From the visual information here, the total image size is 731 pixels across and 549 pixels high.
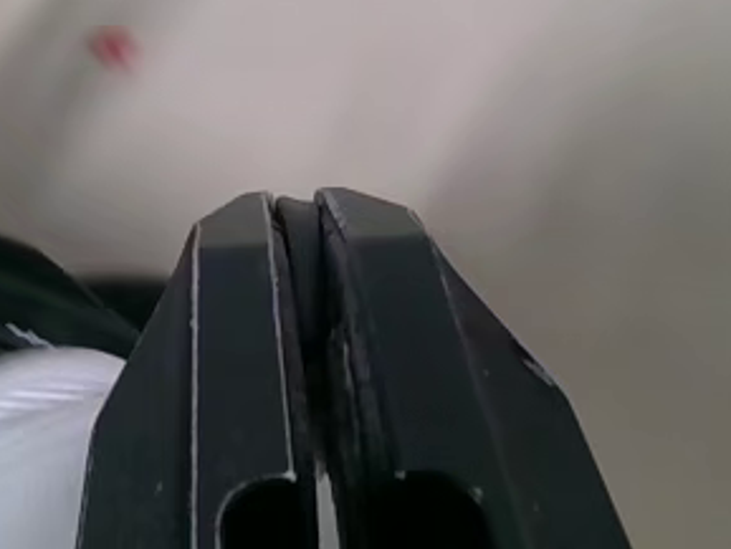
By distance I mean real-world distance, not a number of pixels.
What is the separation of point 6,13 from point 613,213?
0.145 m

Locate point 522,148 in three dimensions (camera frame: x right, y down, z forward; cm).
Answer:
(2.5, -2.1, 16.2)

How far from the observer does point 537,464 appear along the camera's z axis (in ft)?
0.224

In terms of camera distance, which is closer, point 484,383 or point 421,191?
point 484,383

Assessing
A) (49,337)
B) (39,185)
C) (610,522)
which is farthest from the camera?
(39,185)

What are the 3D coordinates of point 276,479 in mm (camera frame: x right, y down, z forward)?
(-6, 13, 63)

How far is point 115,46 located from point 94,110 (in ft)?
0.052

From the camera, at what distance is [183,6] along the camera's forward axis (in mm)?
200

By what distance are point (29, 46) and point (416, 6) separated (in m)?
0.089

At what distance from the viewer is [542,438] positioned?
70 mm

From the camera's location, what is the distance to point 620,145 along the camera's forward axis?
0.157m

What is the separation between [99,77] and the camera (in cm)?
19.8

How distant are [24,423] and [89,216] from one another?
8.0 centimetres

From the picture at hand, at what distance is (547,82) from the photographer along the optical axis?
0.542 ft

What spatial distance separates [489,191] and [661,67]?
0.110 feet

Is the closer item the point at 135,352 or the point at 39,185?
the point at 135,352

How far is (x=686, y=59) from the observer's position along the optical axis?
0.523 ft

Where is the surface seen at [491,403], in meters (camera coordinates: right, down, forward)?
(0.008, 0.009, 0.071)

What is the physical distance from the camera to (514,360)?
2.94 inches

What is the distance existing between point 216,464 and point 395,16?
13.2 cm

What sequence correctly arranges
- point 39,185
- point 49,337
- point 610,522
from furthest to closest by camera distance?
point 39,185 → point 49,337 → point 610,522

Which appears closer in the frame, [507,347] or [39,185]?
[507,347]

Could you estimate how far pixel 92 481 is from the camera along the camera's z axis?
65 millimetres
